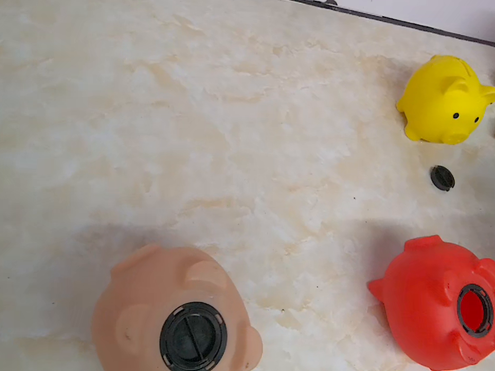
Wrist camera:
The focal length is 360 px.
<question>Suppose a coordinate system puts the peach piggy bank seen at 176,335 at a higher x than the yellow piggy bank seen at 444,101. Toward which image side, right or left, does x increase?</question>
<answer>left</answer>
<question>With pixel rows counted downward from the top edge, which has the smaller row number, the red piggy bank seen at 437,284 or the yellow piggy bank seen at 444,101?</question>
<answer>the yellow piggy bank</answer>
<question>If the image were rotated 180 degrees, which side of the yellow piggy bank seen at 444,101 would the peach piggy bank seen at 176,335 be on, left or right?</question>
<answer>right</answer>
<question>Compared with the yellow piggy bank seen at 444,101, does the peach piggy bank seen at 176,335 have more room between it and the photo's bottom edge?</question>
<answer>no</answer>
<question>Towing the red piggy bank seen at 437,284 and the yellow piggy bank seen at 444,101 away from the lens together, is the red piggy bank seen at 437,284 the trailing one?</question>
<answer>yes</answer>
